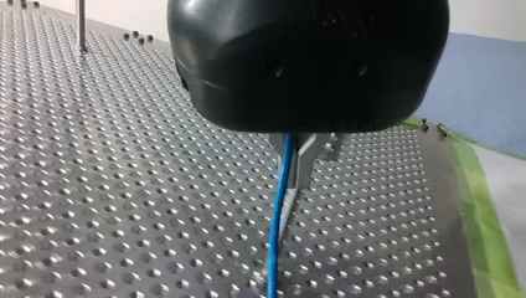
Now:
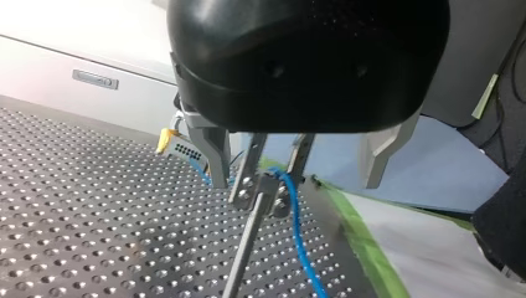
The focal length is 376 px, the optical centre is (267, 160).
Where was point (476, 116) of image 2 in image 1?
out of view
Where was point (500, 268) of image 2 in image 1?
out of view
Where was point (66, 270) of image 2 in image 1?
[178, 185]
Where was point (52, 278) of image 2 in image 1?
[167, 190]
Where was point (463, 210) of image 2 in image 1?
out of view
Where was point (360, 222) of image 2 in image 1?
[481, 180]
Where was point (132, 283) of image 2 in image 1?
[225, 203]
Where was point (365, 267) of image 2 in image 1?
[466, 225]
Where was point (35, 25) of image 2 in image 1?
out of view
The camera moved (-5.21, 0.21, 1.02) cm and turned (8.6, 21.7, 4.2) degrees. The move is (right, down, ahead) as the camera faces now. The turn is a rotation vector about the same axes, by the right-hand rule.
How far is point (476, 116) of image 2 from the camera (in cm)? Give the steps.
In image 1: out of view, so can't triangulate
Estimated depth ≈ 108.8 cm
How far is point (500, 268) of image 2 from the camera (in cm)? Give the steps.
In image 1: out of view, so can't triangulate
Estimated depth ≈ 62.8 cm
